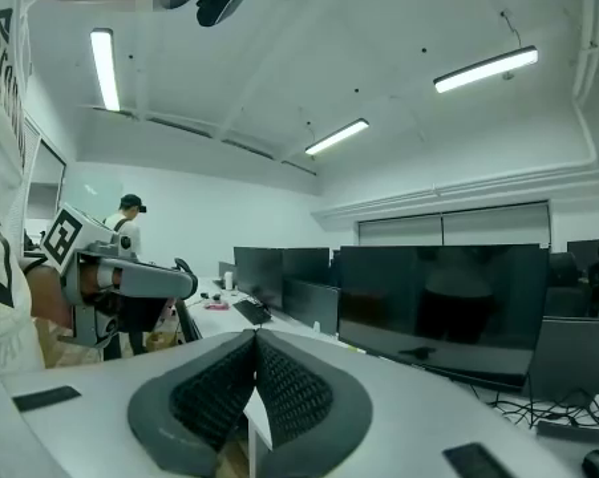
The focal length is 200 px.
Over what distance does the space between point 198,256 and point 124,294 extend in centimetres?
330.8

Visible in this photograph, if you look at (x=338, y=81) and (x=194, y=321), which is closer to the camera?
(x=194, y=321)

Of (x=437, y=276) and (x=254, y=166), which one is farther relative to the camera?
(x=254, y=166)

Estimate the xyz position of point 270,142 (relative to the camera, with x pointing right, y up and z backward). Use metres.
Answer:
(-0.584, 2.118, -4.076)

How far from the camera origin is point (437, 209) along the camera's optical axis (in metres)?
3.28

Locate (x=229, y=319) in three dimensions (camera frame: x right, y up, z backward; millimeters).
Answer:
(-437, -526, -1183)

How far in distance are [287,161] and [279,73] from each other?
96.72 inches

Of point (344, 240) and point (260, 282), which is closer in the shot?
point (260, 282)

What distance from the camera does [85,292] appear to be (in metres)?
0.14

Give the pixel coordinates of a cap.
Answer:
(132, 202)

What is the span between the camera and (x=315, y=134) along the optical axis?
3.75 meters

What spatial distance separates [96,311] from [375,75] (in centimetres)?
336.1

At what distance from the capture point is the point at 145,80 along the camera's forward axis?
1707mm

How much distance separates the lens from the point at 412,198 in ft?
10.44

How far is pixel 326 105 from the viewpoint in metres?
2.92

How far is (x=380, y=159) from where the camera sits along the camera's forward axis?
3.83 m

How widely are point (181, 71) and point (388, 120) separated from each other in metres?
3.39

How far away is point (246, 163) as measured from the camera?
3.90 meters
